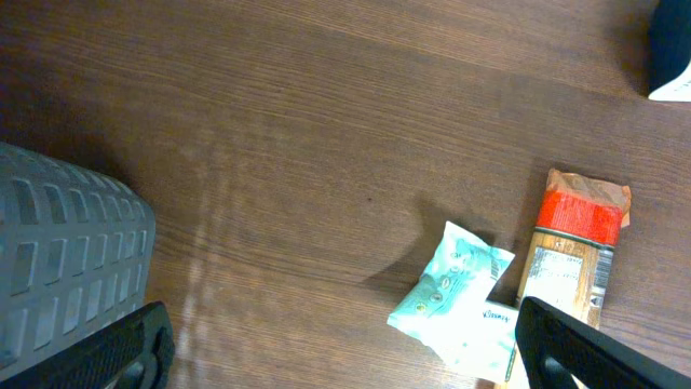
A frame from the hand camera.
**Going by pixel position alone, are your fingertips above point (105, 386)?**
yes

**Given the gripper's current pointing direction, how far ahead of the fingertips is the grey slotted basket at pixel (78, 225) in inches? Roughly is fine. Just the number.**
5

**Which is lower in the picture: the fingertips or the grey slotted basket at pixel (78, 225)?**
the fingertips

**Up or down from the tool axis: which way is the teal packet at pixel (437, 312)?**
down

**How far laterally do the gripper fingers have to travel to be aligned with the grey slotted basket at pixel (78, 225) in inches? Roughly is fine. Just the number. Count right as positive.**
-7

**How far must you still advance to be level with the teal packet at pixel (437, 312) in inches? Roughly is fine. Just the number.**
7

